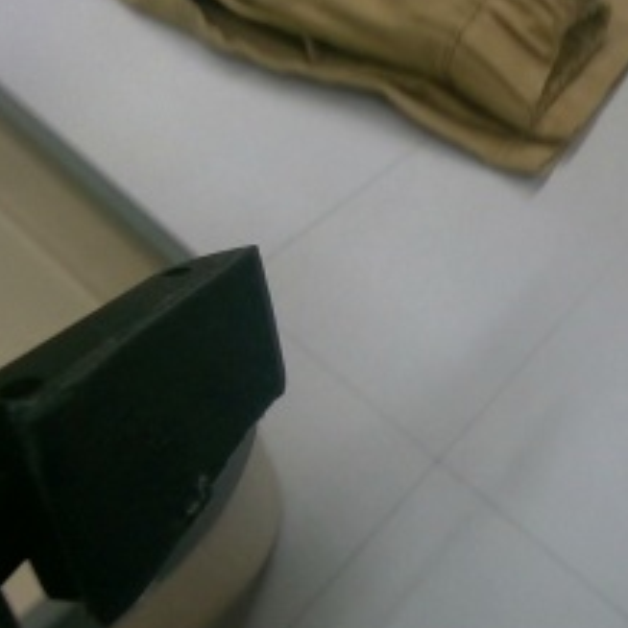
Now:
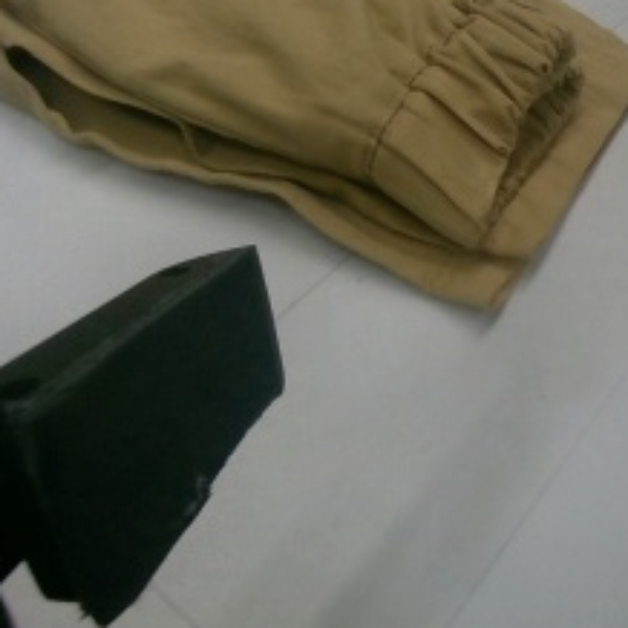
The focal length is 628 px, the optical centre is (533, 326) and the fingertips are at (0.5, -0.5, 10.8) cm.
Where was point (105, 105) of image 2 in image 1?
[248, 25]
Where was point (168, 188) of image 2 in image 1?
[294, 87]
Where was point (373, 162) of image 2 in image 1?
[451, 59]
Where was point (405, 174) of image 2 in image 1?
[475, 68]
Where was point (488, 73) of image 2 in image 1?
out of view
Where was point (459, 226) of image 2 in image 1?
[515, 108]
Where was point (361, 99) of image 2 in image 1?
[444, 10]
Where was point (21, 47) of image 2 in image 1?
out of view
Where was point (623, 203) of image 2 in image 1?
out of view
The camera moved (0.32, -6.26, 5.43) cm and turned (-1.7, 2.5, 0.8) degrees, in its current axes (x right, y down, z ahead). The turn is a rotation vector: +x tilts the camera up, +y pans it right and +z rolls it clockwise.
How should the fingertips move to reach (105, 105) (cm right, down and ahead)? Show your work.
In image 1: (248, 25)
Lens distortion: small
Corrected for the turn = (248, 25) rotated by (1.7, -2.5, -0.8) degrees = (205, -1)
Shift in y = -1 - 105 = -106 px
Pixels from centre = -1 - 326 = -327 px
Depth = (focal length * move down - pixels from centre * move ahead) / shift = (628 * (-6.26) - (-327) * 5.43) / (-106) = (-3931.28 - (-1775.61)) / (-106) = -2155.67 / (-106) = 20.3 cm
Right of the camera ~ -14.0 cm
Down from the camera ~ -7.2 cm
From the fingertips = (right, down, depth) - fingertips = (-14.0, -7.2, 20.3) - (0.5, -0.5, 10.8) = (-14.5, -6.7, 9.5) cm
Is that point where the fingertips would close? no
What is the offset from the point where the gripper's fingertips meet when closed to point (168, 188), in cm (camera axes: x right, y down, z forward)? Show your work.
In image 1: (294, 87)
Lens distortion: small
Corrected for the turn = (294, 87) rotated by (1.7, -2.5, -0.8) degrees = (255, 65)
Shift in y = 65 - 188 = -123 px
Pixels from centre = 65 - 326 = -261 px
Depth = (focal length * move down - pixels from centre * move ahead) / shift = (628 * (-6.26) - (-261) * 5.43) / (-123) = (-3931.28 - (-1417.23)) / (-123) = -2514.05 / (-123) = 20.4 cm
Right of the camera = (x - centre x) * depth / focal length = (168 - 533) * 20.4 / 628 = -11.9 cm
Down from the camera = (y - centre y) * depth / focal length = (188 - 326) * 20.4 / 628 = -4.5 cm
From the fingertips = (right, down, depth) - fingertips = (-11.9, -4.5, 20.4) - (0.5, -0.5, 10.8) = (-12.4, -4.0, 9.6) cm
Is that point where the fingertips would close? no
